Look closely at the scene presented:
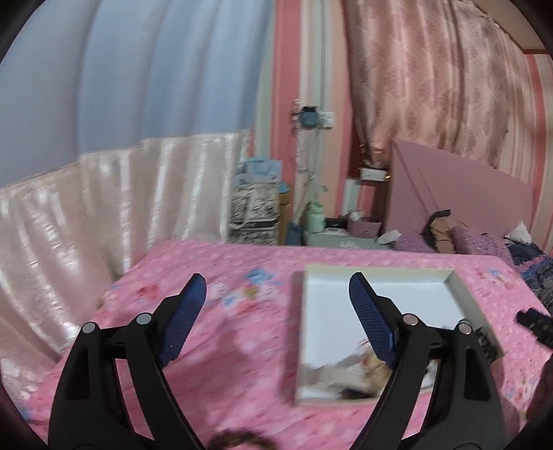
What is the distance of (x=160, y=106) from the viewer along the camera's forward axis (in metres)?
0.34

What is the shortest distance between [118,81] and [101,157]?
0.12 metres

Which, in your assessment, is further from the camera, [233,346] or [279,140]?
[279,140]

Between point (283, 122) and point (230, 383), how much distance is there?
1108 mm

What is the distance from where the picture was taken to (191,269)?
0.37 meters

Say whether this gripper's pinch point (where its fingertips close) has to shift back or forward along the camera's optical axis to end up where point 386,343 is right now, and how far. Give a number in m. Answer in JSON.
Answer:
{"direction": "back", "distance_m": 0.067}

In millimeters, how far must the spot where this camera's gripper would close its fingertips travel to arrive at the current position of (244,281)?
226

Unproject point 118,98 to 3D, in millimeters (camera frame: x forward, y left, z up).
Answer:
(221, 245, 191)

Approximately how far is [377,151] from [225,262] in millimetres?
1045

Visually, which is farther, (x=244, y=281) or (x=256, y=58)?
(x=256, y=58)

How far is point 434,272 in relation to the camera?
0.32 meters

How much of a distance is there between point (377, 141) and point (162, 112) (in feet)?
3.48

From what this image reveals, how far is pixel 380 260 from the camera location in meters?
0.40

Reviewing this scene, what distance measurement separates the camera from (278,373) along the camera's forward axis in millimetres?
203

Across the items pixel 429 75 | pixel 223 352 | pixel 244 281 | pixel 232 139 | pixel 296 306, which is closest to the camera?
pixel 223 352

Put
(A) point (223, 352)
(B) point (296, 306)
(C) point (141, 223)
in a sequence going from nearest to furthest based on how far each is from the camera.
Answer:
(A) point (223, 352)
(B) point (296, 306)
(C) point (141, 223)

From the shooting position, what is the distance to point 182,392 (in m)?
0.16

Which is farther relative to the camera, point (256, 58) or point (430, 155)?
point (430, 155)

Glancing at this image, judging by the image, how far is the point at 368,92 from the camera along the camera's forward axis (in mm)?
843

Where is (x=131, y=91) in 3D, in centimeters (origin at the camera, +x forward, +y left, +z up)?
(24.3, 23.7, 21.3)

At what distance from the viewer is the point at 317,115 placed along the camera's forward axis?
3.236 feet

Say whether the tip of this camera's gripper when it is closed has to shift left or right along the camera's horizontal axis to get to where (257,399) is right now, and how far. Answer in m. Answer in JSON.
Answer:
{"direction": "left", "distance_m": 0.020}

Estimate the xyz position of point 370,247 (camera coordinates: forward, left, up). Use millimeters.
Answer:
(1041, -497, -136)

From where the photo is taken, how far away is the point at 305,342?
24.5 cm

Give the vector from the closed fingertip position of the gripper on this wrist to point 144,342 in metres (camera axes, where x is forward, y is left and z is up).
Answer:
(-0.076, 0.045, -0.007)

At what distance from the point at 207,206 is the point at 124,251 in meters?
0.29

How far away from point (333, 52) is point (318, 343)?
4.055 ft
